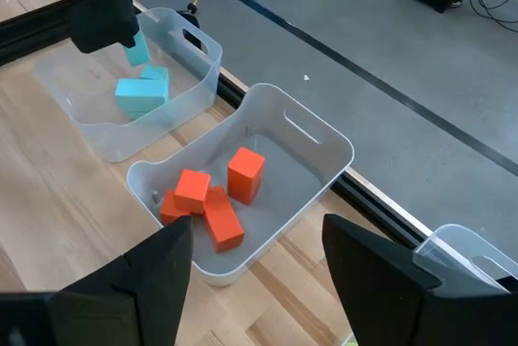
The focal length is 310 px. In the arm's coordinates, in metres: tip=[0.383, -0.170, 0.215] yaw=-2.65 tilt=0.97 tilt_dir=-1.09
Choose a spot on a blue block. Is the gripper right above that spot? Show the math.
Blue block: at (142, 94)
Spot straight below the gripper: (240, 328)
Gap right in the image: about -0.121 m
Gap up in the image: about 0.257 m
Image right, in the arm's axes = (cos(yaw), sin(yaw)) = (cos(-2.65), sin(-2.65)) = (-0.882, -0.472)
Image up, in the arm's axes = (-sin(yaw), cos(yaw)) = (0.472, -0.882)
Move = gap right * image right + gap up * image up = -0.121 * (-0.882, -0.472) + 0.257 * (0.472, -0.882) = (0.228, -0.170) m
Goal = tip + move = (0.383, -0.170) + (0.228, -0.170) = (0.611, -0.340) m
Distance to move = sqrt(0.228^2 + (-0.170)^2) = 0.284 m
Lined up (within 0.02 m)? 0.284 >= 0.02, so no
